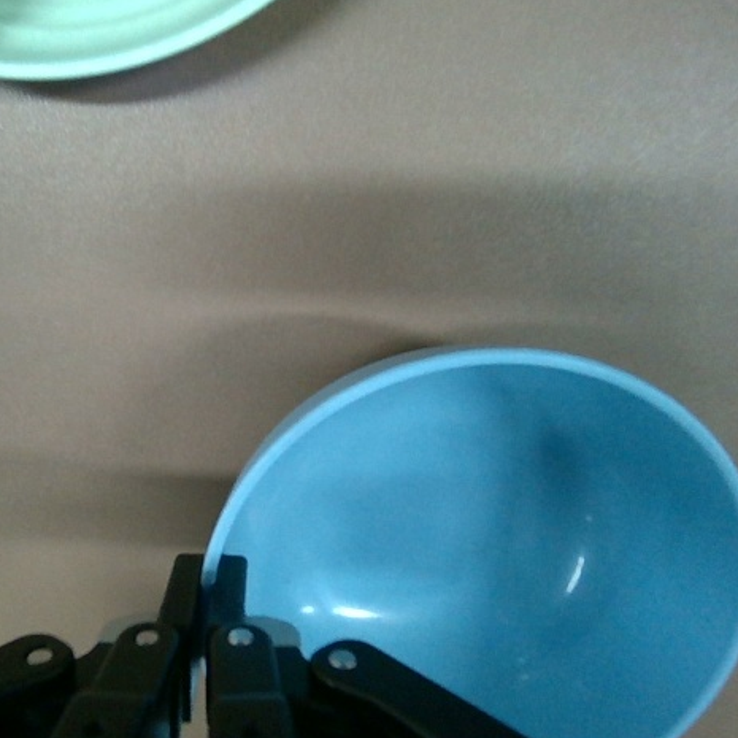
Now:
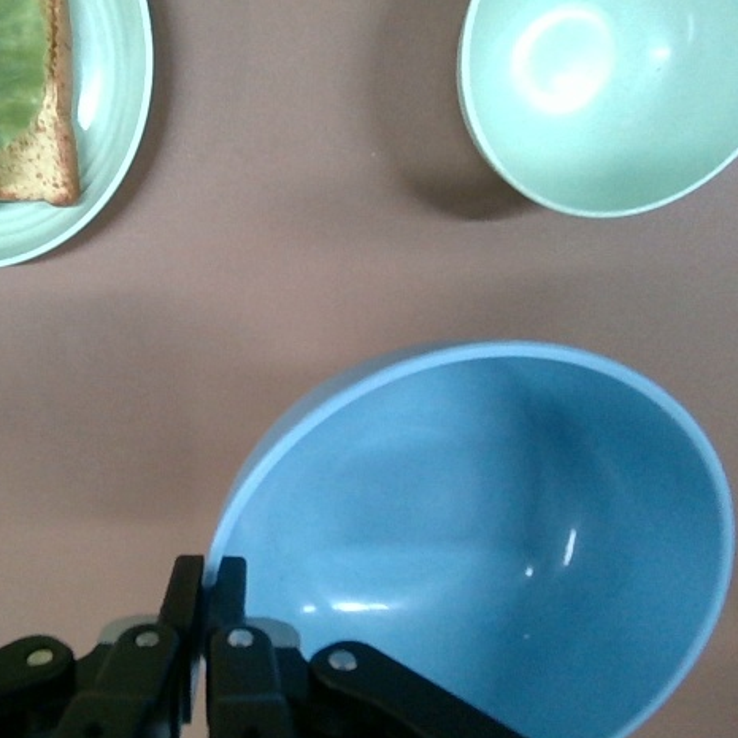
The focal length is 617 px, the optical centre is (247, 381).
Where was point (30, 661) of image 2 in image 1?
on the gripper
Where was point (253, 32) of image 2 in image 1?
out of view
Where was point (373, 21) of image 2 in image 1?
out of view
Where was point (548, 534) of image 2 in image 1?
moved
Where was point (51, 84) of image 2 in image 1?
out of view
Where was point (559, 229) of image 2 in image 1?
out of view
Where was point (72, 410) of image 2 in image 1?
[180, 401]
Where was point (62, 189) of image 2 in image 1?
out of view
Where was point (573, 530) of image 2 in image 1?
moved
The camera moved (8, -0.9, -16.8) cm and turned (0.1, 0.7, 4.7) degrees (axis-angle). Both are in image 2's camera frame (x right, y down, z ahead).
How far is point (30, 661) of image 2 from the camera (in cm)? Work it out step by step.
Same point in image 1: it moves with the camera, so can't triangulate
Depth by eye ≈ 10.9 cm
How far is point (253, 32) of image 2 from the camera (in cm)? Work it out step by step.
Same point in image 1: out of view, so can't triangulate
Depth by eye ≈ 29.4 cm
